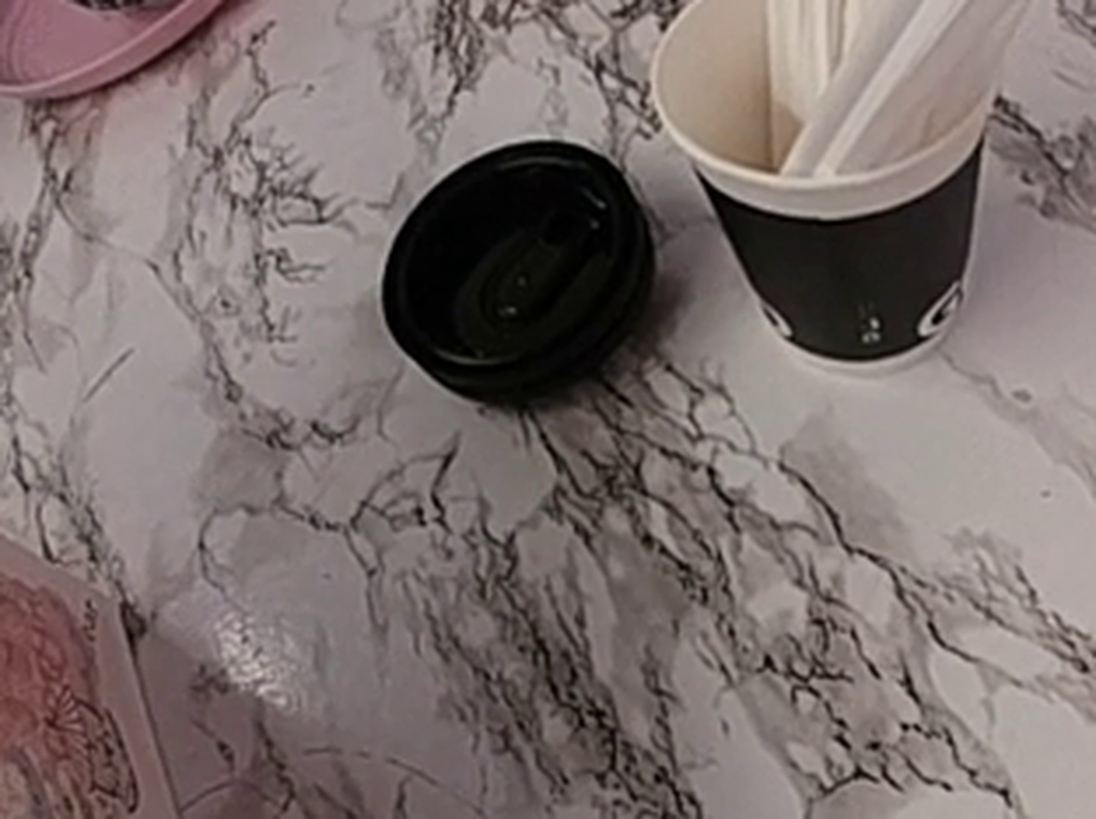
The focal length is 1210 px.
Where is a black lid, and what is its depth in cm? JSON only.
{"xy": [523, 264], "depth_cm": 39.8}
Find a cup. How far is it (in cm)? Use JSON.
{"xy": [856, 257], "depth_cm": 30.6}
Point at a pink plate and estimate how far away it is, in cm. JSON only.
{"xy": [40, 47], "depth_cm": 56.0}
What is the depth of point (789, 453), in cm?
36.8
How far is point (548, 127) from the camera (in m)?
0.450
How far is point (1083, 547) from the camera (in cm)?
33.5
